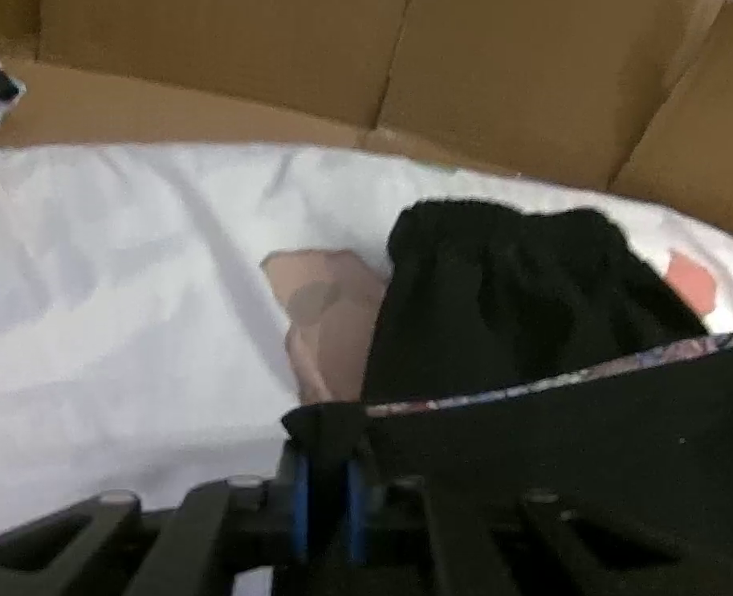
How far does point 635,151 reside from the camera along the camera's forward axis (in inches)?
18.01

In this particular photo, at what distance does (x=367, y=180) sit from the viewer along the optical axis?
38.0 centimetres

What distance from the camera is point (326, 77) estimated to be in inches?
18.06

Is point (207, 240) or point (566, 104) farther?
point (566, 104)

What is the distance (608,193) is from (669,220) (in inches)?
2.43

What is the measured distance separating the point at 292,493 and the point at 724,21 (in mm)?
442

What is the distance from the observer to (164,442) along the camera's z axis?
0.740ft

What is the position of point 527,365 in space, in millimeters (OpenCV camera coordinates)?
(72, 30, 259)

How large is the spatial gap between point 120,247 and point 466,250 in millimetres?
175

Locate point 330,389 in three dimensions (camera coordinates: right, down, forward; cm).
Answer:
(-1.6, 4.1, 26.6)

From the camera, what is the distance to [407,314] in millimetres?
264

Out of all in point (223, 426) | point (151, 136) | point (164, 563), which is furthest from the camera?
point (151, 136)

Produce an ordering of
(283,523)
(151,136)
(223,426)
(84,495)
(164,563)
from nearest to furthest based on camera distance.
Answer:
(164,563), (283,523), (84,495), (223,426), (151,136)

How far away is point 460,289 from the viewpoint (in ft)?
0.900

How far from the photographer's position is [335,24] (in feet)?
1.405

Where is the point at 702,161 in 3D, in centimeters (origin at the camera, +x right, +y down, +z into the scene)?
(29.3, -11.8, 44.7)

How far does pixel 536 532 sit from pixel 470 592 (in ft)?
0.061

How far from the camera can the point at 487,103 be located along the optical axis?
1.500 ft

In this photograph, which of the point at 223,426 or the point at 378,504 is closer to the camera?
the point at 378,504

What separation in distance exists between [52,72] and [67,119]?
3.24 inches

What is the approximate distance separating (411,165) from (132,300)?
0.737 ft

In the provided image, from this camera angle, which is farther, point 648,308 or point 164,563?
point 648,308

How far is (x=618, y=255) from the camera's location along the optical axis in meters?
0.313
